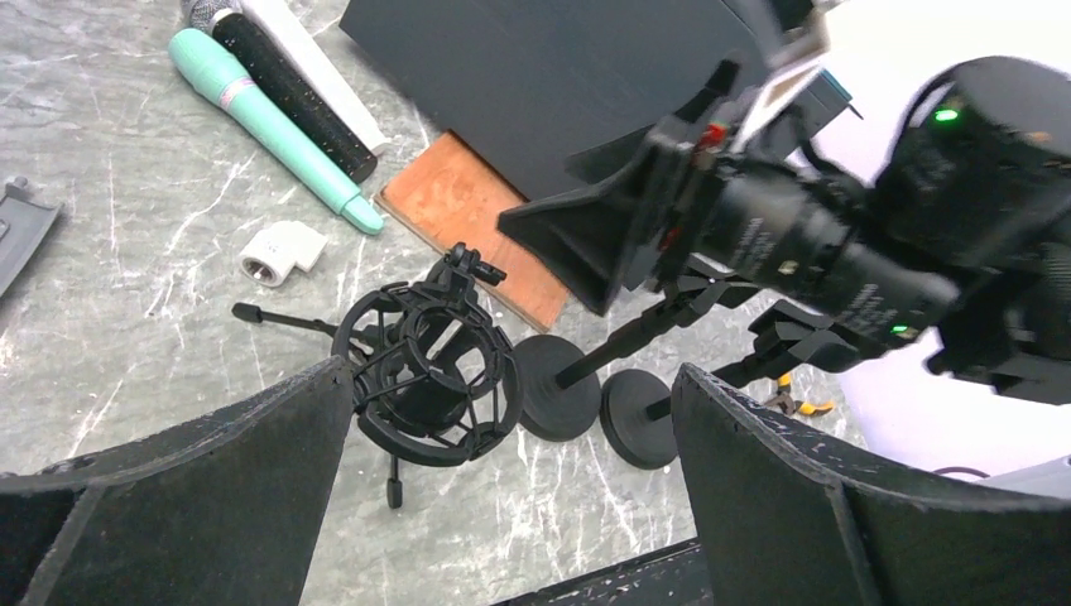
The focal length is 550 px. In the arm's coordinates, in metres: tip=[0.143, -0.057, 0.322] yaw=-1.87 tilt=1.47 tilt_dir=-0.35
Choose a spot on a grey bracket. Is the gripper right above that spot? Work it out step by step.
Grey bracket: pixel (28, 217)
Where the gripper would land: (284, 537)
Offset right in the image ≈ -0.218 m
Offset up in the image ≈ 0.185 m
Image right, in the arm's axes = (cos(yaw), sin(yaw)) = (cos(-1.87), sin(-1.87)) = (-0.295, -0.956)
Image up, in the arm's axes = (-sin(yaw), cos(yaw)) = (0.956, -0.295)
Move = offset right · image right + offset up · image up = -0.218 · (-0.295, -0.956) + 0.185 · (0.956, -0.295) = (0.241, 0.154) m
Target = tip + move = (0.143, -0.057) + (0.241, 0.154) = (0.384, 0.097) m
Distance to move = √(0.241² + 0.154²) = 0.286 m
Lined up (within 0.02 m)? 0.286 ≥ 0.02, so no
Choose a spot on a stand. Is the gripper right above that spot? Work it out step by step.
Stand: pixel (563, 397)
Where the gripper would land: (284, 537)
Offset right in the image ≈ 0.221 m
Offset up in the image ≈ 0.150 m
Image right, in the arm's axes = (cos(yaw), sin(yaw)) = (cos(-1.87), sin(-1.87)) = (-0.295, -0.956)
Image up, in the arm's axes = (-sin(yaw), cos(yaw)) = (0.956, -0.295)
Move = offset right · image right + offset up · image up = 0.221 · (-0.295, -0.956) + 0.150 · (0.956, -0.295) = (0.078, -0.256) m
Target = tip + move = (0.143, -0.057) + (0.078, -0.256) = (0.221, -0.313) m
Distance to move = √(0.078² + (-0.256)²) = 0.268 m
Lined up (within 0.02 m)? 0.268 ≥ 0.02, so no
